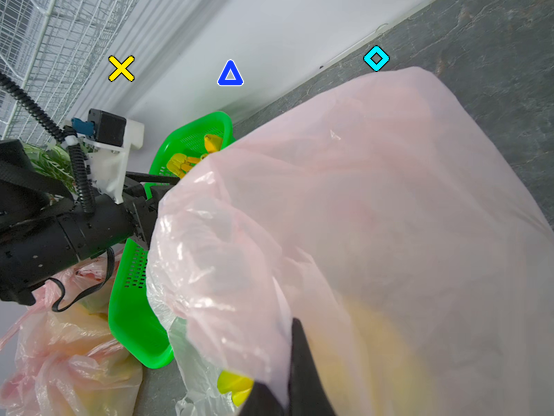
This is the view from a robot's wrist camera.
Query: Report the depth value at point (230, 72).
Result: I'd estimate 0.444m.
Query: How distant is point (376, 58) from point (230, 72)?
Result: Around 0.262m, point to point.
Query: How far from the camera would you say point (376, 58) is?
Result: It's 0.343m away.
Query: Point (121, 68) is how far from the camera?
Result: I'd say 0.455m.
